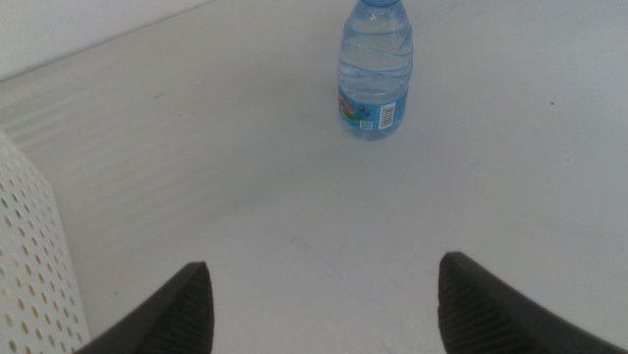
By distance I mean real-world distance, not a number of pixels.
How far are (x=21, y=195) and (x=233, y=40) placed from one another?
0.30m

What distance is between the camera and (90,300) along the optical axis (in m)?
0.37

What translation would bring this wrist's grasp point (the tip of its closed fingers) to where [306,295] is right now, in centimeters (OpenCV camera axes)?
(-1.0, 6.4, 23.7)

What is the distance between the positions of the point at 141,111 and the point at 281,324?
11.17 inches

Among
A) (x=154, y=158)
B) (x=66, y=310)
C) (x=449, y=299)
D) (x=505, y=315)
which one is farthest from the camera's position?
(x=154, y=158)

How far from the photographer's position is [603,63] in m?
0.47

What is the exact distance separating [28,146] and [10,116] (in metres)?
0.06

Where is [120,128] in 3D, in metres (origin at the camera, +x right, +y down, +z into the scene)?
(-0.207, -0.051, 0.475)

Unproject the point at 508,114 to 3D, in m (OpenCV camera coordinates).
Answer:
(0.192, -0.061, 0.441)

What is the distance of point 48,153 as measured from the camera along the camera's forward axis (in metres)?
0.46

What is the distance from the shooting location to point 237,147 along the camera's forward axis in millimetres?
448

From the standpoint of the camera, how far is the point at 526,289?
13.59 inches

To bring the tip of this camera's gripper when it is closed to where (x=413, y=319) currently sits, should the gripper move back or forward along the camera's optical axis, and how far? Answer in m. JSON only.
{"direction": "forward", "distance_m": 0.221}

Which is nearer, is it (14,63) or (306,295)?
(306,295)

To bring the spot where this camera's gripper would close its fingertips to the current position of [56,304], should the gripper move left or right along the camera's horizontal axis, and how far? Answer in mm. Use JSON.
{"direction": "left", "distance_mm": 184}

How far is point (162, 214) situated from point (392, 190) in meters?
0.21

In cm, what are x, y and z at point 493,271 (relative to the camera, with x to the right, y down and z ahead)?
(14.2, 7.6, 35.5)

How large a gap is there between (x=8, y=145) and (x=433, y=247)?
0.35 metres

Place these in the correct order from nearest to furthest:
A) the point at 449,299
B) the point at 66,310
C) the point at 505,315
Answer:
the point at 505,315 < the point at 449,299 < the point at 66,310

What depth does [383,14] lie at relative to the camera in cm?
31.5

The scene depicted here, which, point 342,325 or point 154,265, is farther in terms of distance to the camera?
point 154,265

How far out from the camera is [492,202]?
38.9 cm

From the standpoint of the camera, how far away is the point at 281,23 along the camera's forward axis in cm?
55.3

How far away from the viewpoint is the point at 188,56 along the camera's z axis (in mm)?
531

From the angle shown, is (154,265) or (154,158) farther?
(154,158)

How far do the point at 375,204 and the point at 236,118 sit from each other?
6.98 inches

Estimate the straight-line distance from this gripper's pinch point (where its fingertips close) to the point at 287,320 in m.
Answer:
0.24
